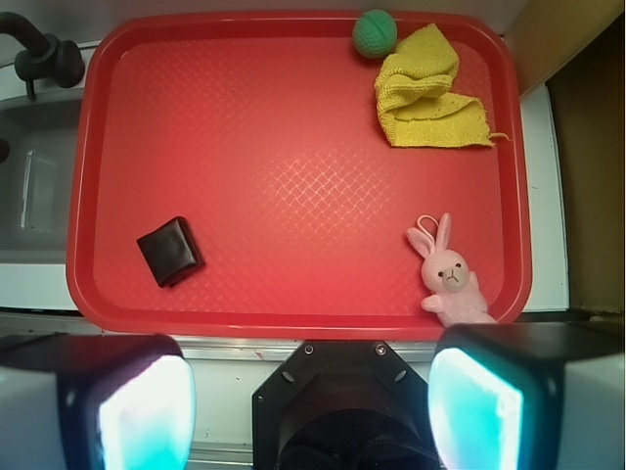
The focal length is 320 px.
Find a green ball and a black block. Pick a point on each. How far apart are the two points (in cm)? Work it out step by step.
Green ball: pixel (374, 32), depth ≈ 27.4 cm
Black block: pixel (168, 251), depth ≈ 28.0 cm
Gap across the image ≈ 26.3 cm
Depth gap = 28.0 − 27.4 = 0.6 cm
Total distance = √(gap across the image² + depth gap²) = √(26.3² + 0.6²) = 26.3 cm
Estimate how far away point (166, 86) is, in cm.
31.3
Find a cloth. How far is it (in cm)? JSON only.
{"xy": [425, 93], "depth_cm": 27.8}
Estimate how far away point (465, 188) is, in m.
0.295
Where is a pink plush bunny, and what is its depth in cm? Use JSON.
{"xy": [450, 275], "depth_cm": 26.7}
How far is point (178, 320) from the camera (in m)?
0.284
